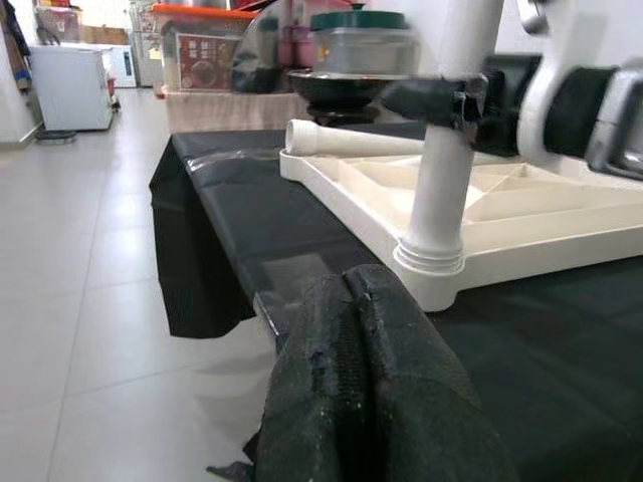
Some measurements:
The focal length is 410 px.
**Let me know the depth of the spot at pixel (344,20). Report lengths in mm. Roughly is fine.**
Approximately 1233 millimeters.

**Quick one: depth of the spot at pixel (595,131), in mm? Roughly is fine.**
Approximately 217 millimeters.

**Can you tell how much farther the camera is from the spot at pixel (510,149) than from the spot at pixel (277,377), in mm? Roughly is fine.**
Approximately 189 millimeters.

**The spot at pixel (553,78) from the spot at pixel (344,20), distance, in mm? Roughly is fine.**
Approximately 1160 millimeters.

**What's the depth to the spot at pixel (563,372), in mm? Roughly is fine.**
Approximately 275 millimeters.

